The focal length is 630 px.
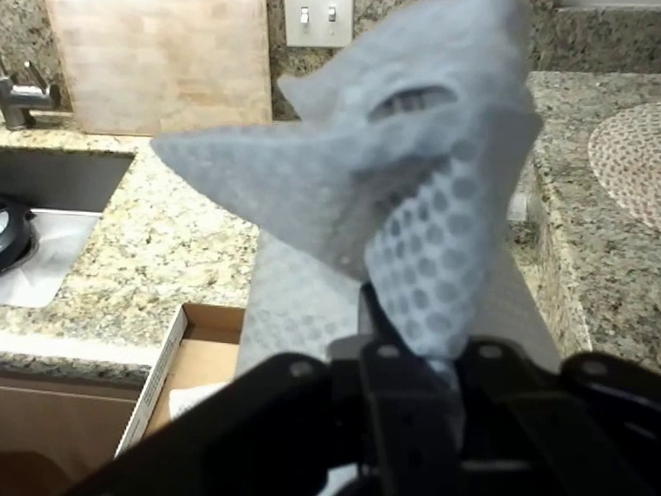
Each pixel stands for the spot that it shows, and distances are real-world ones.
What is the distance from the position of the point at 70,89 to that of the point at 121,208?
30.1 cm

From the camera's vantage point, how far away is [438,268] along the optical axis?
0.130 metres

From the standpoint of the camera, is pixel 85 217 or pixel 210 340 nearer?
pixel 210 340

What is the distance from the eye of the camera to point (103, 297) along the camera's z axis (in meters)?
0.870

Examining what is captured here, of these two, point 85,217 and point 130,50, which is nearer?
point 130,50

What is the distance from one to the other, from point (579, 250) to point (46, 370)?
685mm

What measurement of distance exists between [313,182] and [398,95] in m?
0.027

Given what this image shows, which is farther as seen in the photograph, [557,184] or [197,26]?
[197,26]

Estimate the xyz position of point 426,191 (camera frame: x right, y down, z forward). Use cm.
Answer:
(1.9, -1.2, 13.0)

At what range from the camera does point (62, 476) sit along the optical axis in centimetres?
104.3

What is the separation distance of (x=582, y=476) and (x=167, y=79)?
1145 millimetres

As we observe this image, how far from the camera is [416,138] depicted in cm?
12.4

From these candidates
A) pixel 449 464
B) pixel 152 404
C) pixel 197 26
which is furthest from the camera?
pixel 197 26

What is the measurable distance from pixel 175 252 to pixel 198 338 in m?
0.193

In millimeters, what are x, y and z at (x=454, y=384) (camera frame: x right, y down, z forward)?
(25, 28, 130)

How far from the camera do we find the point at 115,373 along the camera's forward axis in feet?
2.571

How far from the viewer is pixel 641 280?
719 millimetres

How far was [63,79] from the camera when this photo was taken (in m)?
1.216

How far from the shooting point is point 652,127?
950 mm

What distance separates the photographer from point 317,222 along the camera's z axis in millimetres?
152

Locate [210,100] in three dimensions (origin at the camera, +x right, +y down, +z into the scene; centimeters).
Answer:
(-22.0, -27.0, 114.8)

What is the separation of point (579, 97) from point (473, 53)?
99.2 centimetres

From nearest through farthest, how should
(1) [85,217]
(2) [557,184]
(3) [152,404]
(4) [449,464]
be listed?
(4) [449,464], (3) [152,404], (2) [557,184], (1) [85,217]
